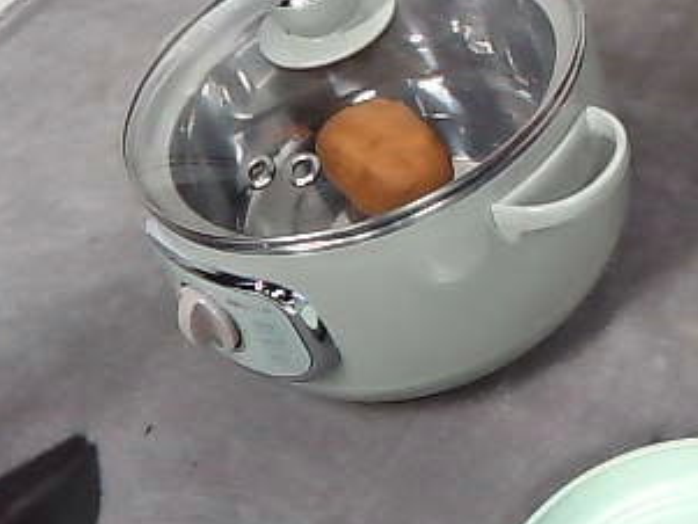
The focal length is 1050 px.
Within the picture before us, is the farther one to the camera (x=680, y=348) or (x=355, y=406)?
(x=355, y=406)

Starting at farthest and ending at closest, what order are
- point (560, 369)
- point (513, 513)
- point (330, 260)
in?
point (560, 369) → point (513, 513) → point (330, 260)

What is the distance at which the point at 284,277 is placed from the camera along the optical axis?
1.515 feet

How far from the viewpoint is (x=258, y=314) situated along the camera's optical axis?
479mm

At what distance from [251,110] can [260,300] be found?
130mm

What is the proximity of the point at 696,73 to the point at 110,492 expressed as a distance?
0.420 metres

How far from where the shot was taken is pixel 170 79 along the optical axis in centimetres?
55.6

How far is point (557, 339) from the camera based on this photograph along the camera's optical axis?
53.7cm

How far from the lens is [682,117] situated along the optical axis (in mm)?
612

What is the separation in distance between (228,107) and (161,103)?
3.4 cm

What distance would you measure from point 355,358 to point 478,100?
0.554 feet

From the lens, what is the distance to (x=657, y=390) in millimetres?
499

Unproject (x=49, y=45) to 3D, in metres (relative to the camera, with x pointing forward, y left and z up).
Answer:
(0.927, 0.257, 0.188)

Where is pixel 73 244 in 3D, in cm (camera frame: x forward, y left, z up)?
(73.0, 18.6, 1.2)

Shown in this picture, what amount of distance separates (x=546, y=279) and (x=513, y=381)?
2.87 inches

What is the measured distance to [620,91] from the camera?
0.644 meters

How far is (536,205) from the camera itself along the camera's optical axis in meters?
0.453

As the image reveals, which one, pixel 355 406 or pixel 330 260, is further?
pixel 355 406

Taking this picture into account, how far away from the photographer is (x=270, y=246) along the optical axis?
1.511 ft

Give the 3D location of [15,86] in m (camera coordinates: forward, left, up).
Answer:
(0.897, 0.276, 0.146)

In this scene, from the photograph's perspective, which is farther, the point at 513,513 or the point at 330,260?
the point at 513,513

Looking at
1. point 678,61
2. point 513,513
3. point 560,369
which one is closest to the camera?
point 513,513

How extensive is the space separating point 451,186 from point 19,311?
0.370m
